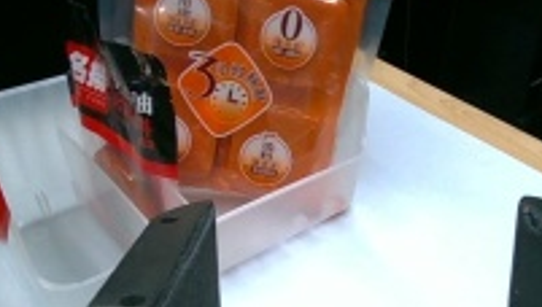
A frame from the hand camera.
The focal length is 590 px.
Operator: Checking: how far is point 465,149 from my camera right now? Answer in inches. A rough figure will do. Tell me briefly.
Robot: I'd estimate 19 inches.
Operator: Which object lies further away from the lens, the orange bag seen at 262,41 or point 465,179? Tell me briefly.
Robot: That would be point 465,179.
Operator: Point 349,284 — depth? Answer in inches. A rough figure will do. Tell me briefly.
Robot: 14 inches from the camera.
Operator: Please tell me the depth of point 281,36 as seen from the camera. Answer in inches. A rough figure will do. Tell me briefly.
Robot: About 15 inches.
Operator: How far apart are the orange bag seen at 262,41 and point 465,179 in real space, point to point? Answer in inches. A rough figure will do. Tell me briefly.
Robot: Close to 8 inches.
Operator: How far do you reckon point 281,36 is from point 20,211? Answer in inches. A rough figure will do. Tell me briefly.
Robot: About 8 inches apart.
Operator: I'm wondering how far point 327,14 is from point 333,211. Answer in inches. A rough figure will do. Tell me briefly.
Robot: My estimate is 5 inches.
